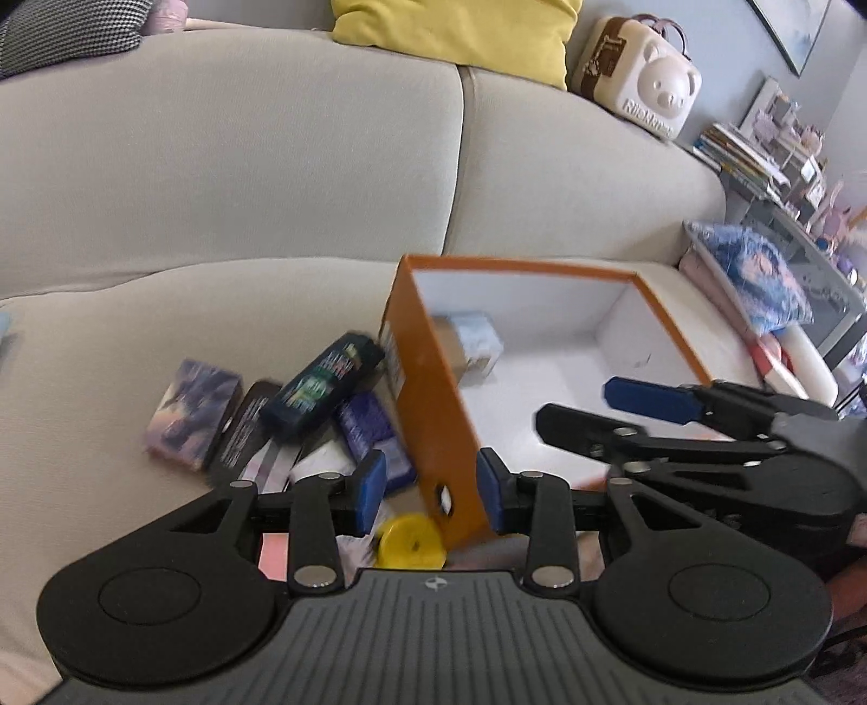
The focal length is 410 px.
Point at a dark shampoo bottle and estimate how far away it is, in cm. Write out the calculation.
Position in the image: (320, 393)
Edges: (305, 368), (337, 406)
Span in pixels = sqrt((337 - 305)**2 + (406 - 368)**2) = 50 px
True span ~ 3.7 cm
Distance = focal length * true span / span in pixels = 410 * 3.7 / 50 = 30.3 cm
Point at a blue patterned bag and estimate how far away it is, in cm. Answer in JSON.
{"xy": [759, 277], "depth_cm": 61.9}
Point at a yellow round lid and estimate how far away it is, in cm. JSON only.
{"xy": [412, 548], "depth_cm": 25.6}
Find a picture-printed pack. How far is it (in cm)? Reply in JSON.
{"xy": [193, 412], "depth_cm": 25.8}
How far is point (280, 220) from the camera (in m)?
0.427
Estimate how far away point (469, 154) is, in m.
0.471
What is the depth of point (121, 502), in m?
0.218
